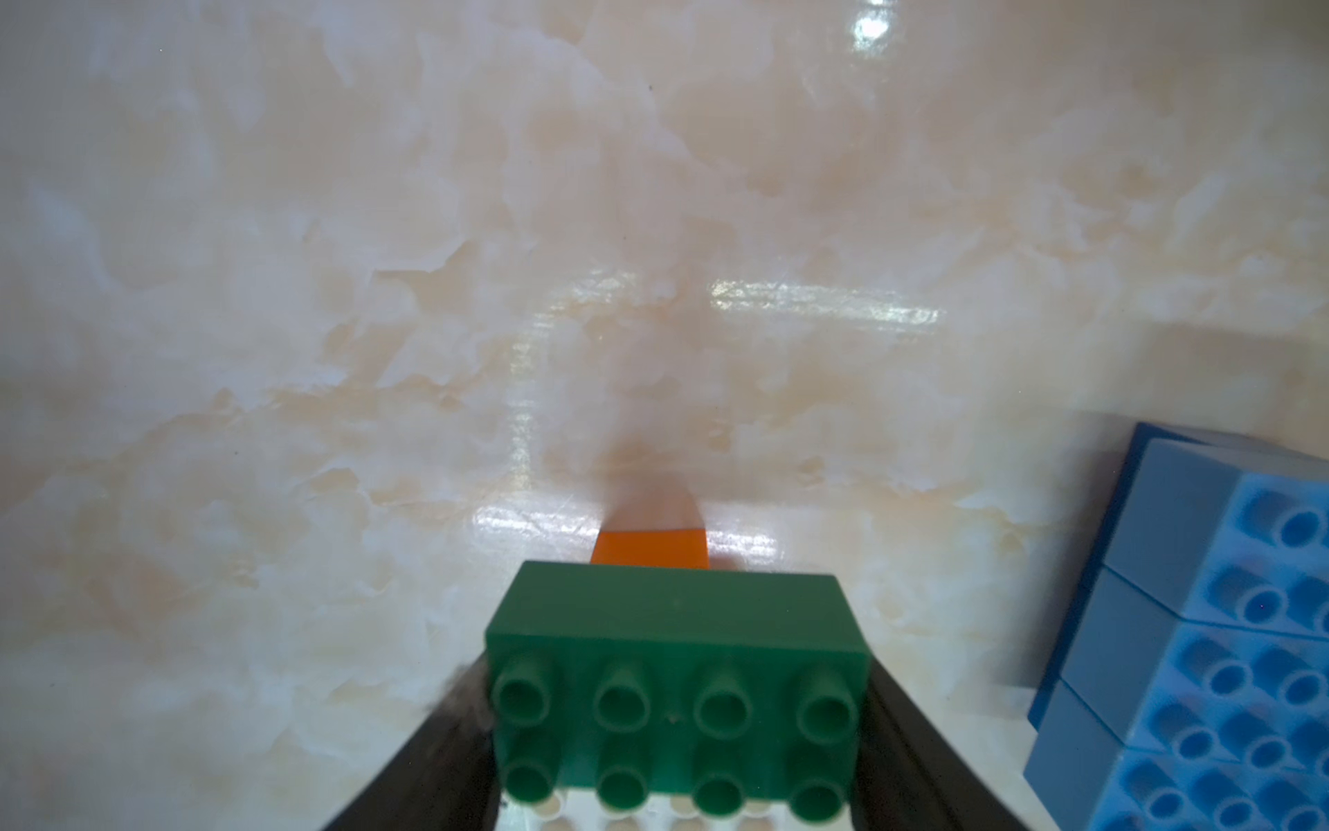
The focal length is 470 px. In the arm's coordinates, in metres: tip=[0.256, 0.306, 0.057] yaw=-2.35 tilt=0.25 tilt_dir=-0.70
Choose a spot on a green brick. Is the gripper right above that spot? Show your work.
Green brick: pixel (675, 679)
Going straight down, the gripper lands at: (667, 671)
Error right in the image ≈ 0.001 m
Error up in the image ≈ 0.018 m
Image right, in the arm's axes = (cos(yaw), sin(yaw)) = (cos(-2.35), sin(-2.35)) = (-0.703, -0.711)
Image up, in the arm's axes = (-sin(yaw), cos(yaw)) = (0.711, -0.703)
Move = error right × image right + error up × image up = 0.001 × (-0.703, -0.711) + 0.018 × (0.711, -0.703) = (0.012, -0.013) m
Target = tip + move = (0.256, 0.306) + (0.012, -0.013) = (0.268, 0.293) m
Length of the move = √(0.012² + (-0.013)²) = 0.018 m
Lined up (within 0.02 m)? 0.018 < 0.02, so yes
